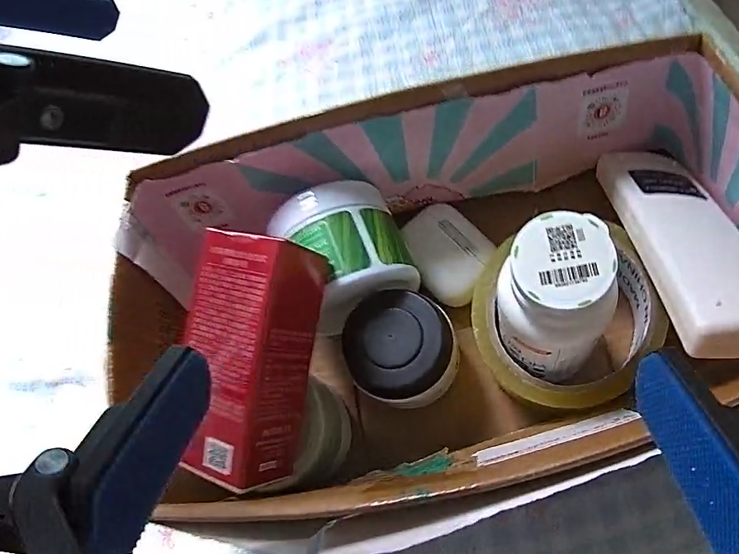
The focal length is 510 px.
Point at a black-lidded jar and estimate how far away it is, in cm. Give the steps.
Location: (399, 347)
Edges: (397, 290), (397, 405)
Size in pixels = 405 - 290 = 115 px
Physical size: about 5.6 cm
Depth = focal length * physical size / size in pixels = 510 * 5.6 / 115 = 24.8 cm
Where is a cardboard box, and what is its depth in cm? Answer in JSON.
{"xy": [585, 78], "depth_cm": 23.8}
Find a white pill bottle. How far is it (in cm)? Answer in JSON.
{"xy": [556, 297], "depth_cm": 17.3}
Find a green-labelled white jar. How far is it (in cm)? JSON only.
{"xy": [349, 235], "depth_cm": 24.3}
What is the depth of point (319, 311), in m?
0.22
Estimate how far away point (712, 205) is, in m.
0.23
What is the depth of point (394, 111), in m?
0.24
